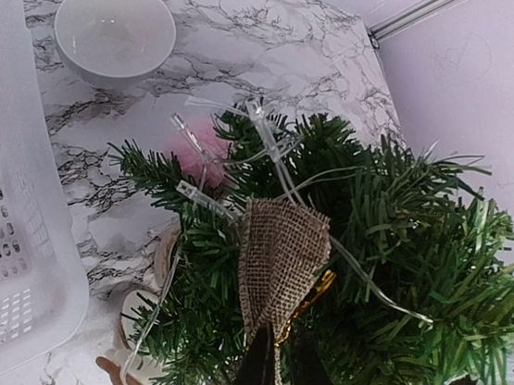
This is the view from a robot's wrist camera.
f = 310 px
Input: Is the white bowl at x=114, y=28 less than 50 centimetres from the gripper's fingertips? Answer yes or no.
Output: yes
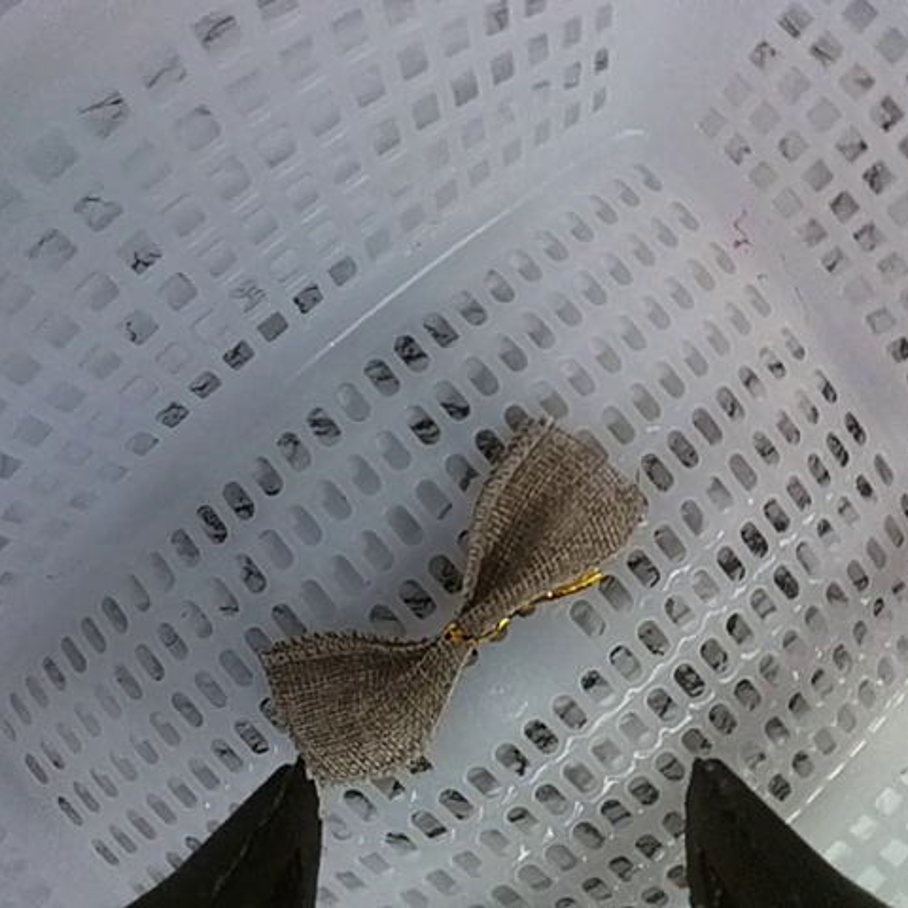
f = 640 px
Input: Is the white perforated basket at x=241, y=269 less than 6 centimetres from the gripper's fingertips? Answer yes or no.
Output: no
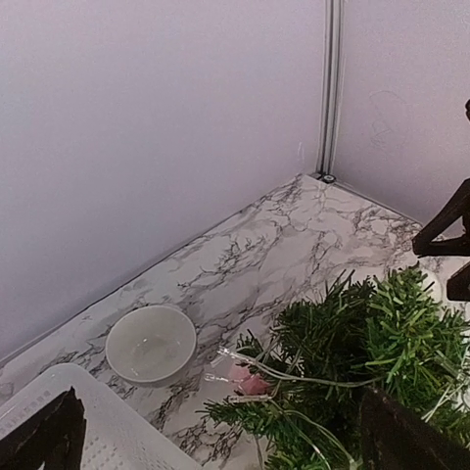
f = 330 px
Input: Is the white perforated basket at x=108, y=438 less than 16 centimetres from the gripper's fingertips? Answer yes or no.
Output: no
